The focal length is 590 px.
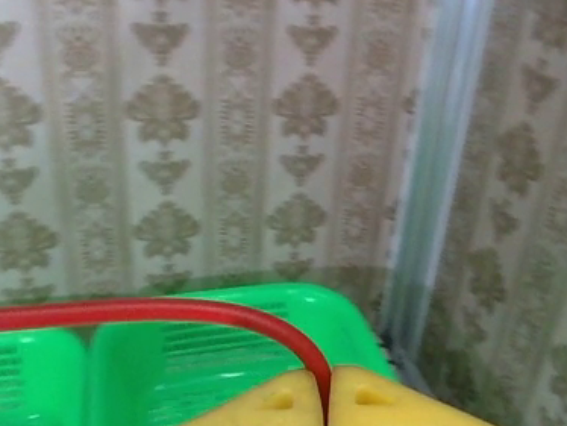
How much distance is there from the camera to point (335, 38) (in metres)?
0.566

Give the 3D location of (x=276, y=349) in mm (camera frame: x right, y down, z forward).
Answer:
(-7, 153, 682)

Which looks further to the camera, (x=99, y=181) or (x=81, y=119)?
(x=99, y=181)

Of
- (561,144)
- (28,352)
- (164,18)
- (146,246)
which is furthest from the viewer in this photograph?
(146,246)

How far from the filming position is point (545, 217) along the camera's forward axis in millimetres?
496

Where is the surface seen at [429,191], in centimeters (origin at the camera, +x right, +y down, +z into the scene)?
(16.4, -2.4, 65.7)

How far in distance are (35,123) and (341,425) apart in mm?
532

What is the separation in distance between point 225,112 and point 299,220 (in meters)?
0.156

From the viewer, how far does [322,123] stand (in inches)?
24.03

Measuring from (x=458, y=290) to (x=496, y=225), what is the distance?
0.109 meters

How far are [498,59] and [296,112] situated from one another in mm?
202

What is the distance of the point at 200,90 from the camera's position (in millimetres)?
561

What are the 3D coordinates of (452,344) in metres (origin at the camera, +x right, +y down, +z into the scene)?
(0.193, 0.150, 0.674)

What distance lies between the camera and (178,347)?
0.647 meters

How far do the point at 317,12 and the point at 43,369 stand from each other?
1.399ft

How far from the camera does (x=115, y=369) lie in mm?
570

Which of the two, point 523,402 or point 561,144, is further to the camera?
point 523,402

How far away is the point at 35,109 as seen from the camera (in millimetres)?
535

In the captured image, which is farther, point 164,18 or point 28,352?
point 28,352

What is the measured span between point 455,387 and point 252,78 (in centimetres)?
41.2

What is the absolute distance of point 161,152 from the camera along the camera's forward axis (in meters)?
0.585

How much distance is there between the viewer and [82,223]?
0.604 metres

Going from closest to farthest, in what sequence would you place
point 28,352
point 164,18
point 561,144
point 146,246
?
1. point 561,144
2. point 164,18
3. point 28,352
4. point 146,246
